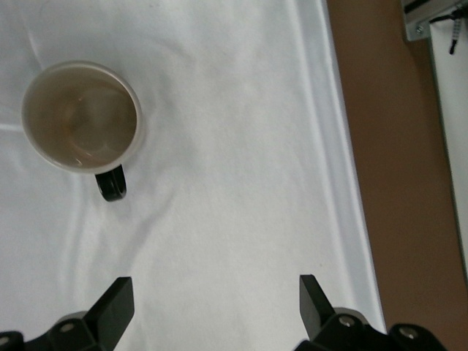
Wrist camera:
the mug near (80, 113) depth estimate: 31.1 cm.
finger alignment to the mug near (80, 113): Left: 15.9 cm, up: 11.2 cm.
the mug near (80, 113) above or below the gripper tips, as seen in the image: Above.
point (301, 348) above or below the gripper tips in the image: Below.
